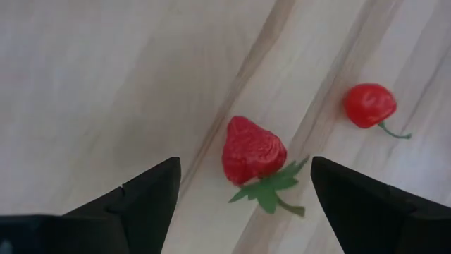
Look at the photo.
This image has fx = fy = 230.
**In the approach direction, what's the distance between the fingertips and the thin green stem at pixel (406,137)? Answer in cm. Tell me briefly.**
Roughly 4.7 centimeters.

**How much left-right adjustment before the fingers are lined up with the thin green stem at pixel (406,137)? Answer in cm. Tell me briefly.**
Close to 11.2 centimeters right.

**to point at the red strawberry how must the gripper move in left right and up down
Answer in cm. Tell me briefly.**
Roughly 0.2 centimeters right and 1.0 centimeters up.

